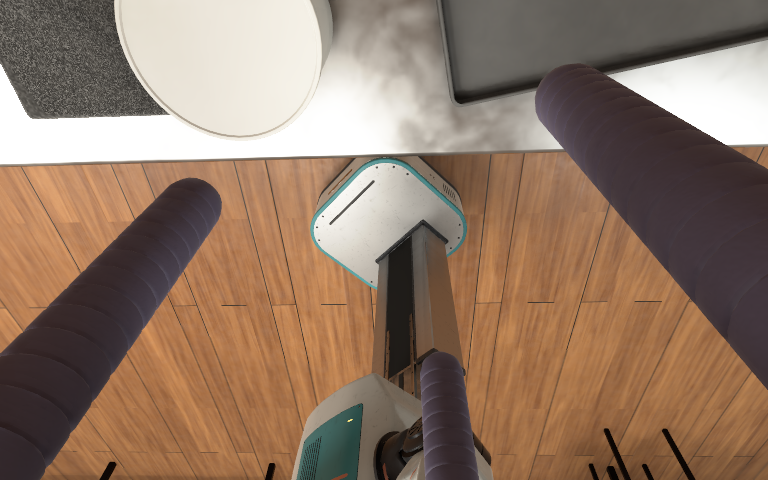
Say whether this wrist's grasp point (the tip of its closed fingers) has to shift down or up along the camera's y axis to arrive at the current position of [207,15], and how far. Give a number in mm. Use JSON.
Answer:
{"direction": "up", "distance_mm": 237}

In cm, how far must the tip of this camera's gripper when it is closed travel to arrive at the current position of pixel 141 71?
48.5

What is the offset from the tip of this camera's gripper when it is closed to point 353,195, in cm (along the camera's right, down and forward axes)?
(-11.3, -15.6, 136.5)

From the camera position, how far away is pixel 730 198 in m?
0.05

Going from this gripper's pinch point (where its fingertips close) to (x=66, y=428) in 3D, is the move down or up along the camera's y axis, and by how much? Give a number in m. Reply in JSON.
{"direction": "down", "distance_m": 0.033}

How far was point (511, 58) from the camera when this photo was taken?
616 millimetres

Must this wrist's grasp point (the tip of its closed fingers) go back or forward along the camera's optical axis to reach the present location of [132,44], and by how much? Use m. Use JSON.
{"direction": "forward", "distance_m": 0.328}

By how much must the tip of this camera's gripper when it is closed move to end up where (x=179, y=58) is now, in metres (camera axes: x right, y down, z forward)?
(-0.235, -0.202, 0.335)

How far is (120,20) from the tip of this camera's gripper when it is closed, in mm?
486

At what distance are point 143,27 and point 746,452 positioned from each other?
3.89 m

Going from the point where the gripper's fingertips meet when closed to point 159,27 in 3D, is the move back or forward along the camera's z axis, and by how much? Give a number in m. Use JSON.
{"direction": "forward", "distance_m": 0.318}

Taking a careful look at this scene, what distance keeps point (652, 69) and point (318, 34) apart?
49.8 cm

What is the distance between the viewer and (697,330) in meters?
2.18

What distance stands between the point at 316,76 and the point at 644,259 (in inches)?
76.98

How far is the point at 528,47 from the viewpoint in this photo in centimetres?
60.7

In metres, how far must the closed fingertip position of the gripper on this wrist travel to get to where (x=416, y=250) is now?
1.32

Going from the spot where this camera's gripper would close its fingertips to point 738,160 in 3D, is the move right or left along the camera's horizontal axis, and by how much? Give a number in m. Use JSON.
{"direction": "right", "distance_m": 0.042}

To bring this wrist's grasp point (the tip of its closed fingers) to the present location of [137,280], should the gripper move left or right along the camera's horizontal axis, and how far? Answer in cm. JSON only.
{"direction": "left", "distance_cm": 5.7}

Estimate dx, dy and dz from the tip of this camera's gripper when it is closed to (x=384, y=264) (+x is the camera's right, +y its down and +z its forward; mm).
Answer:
(-2, 95, 1456)

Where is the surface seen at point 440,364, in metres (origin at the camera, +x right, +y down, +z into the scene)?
(0.021, 0.047, 0.160)
